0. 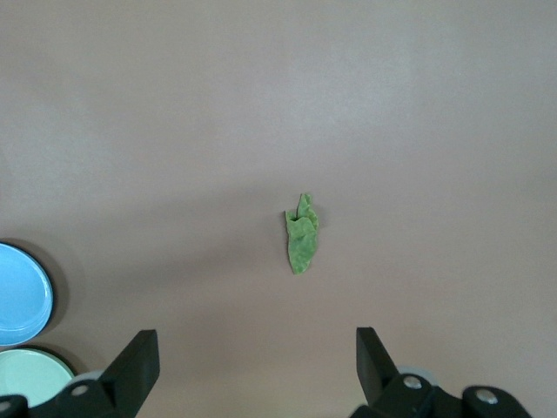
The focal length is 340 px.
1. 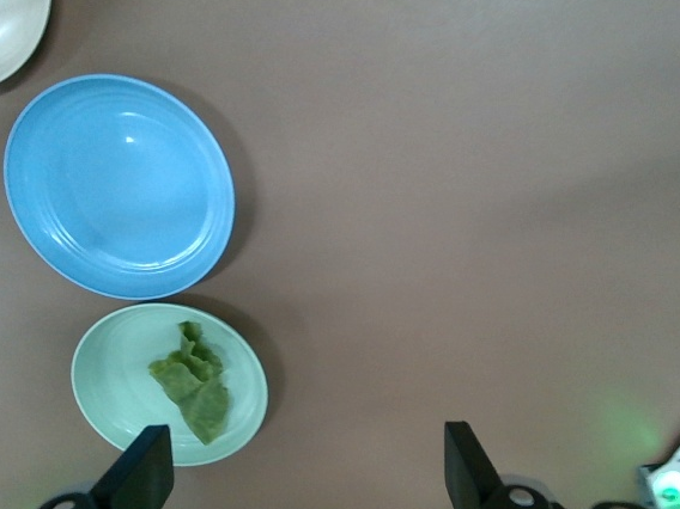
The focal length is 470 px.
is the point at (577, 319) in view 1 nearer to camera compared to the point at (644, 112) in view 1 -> No
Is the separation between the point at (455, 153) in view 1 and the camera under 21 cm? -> No
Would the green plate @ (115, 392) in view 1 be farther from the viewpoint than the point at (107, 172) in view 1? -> Yes
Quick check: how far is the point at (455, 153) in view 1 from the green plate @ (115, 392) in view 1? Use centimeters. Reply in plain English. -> About 42 cm, straight-line.
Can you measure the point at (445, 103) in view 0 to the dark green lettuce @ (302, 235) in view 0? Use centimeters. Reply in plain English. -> About 32 cm apart.
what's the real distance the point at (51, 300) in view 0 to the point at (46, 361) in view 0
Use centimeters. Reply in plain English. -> Somewhere around 14 cm.
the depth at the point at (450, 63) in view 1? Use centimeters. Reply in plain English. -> The depth is 39 cm.
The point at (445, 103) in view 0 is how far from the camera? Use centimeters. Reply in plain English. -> The depth is 55 cm.
